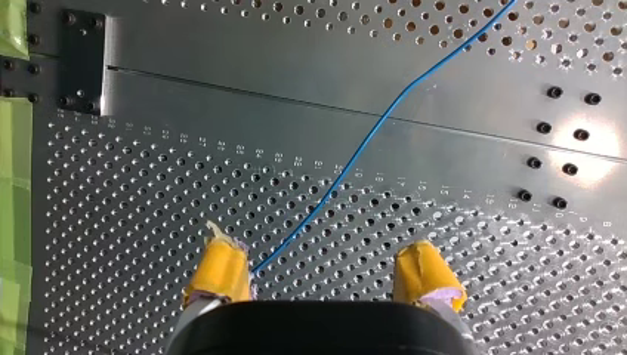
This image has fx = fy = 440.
Operator: How far back from the lens is point (361, 231)?
Robot: 43.5 centimetres
Operator: Let me know the depth of point (17, 333).
Robot: 54.4 centimetres
Operator: How far does the camera sit from point (348, 190)?
Robot: 42.5 centimetres
Operator: How far does the camera sit from point (12, 133)?
Robot: 48.5 centimetres
Operator: What's the camera's distance to point (95, 129)?
Robot: 46.4 centimetres
Operator: Give an estimate of the distance between point (361, 231) and point (348, 190).
Robot: 4.4 centimetres
